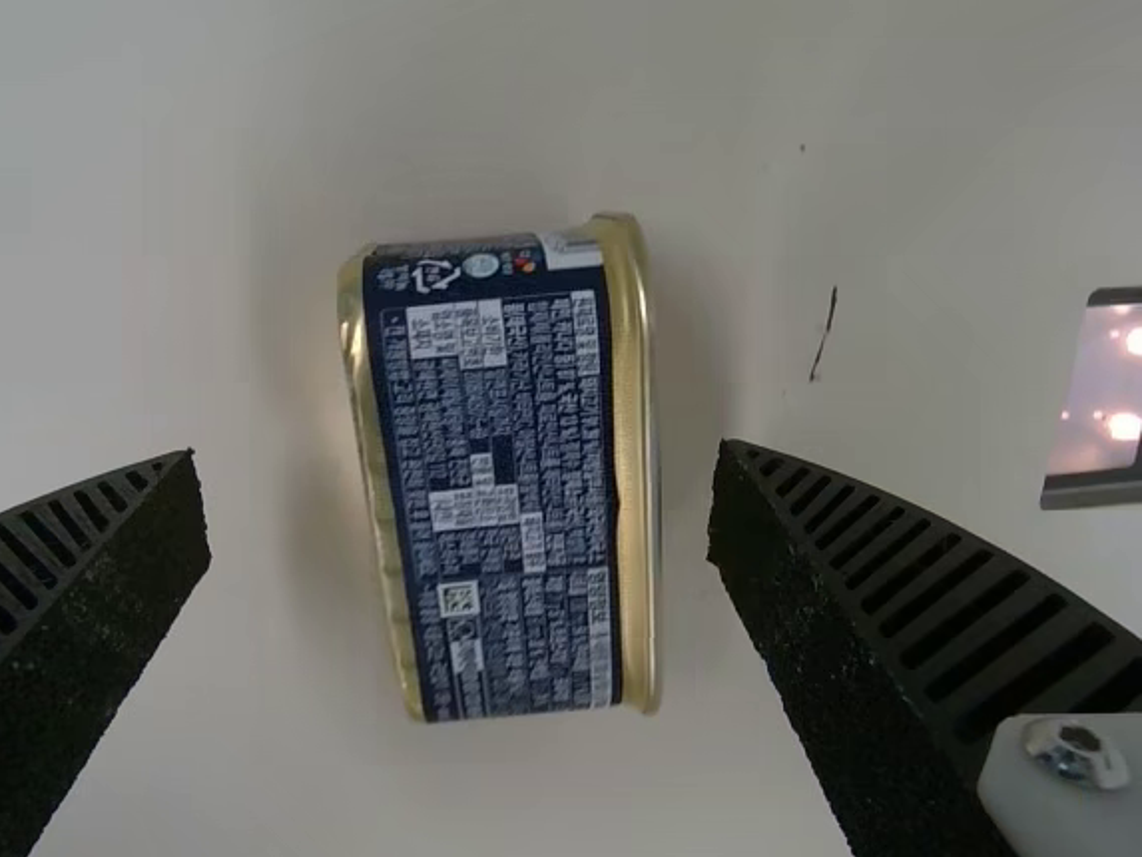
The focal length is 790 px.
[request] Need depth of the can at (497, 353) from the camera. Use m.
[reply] 0.125 m
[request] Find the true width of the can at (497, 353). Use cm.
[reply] 5.0 cm
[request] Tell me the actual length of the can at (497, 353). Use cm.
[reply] 8.9 cm
